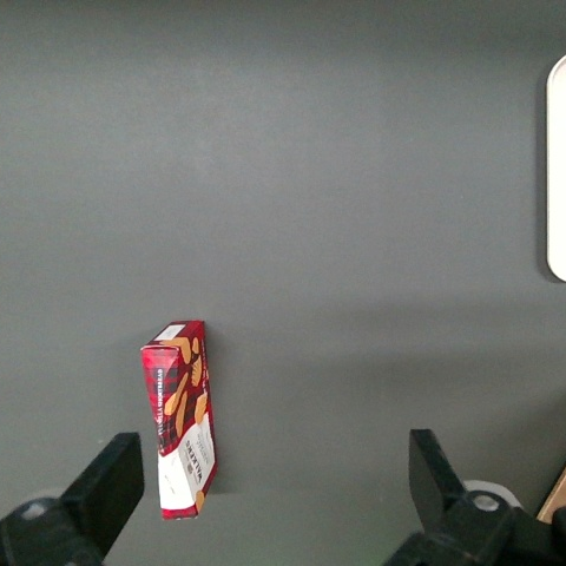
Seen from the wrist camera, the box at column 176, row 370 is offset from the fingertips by 125mm to the left.
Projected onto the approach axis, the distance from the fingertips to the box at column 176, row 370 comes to 316mm.
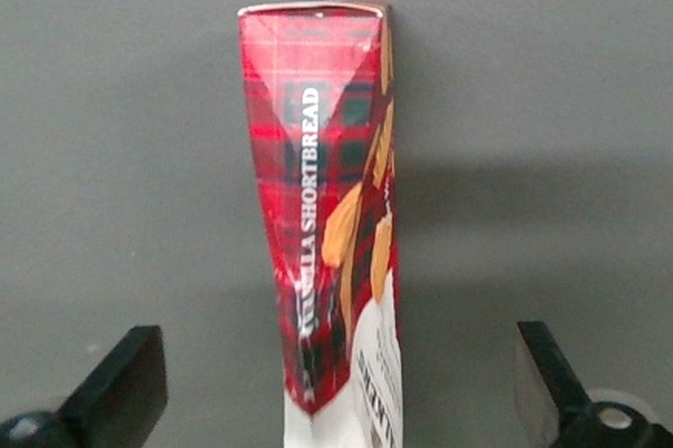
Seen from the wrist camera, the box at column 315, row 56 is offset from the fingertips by 5mm to the left.
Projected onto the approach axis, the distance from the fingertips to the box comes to 14mm.
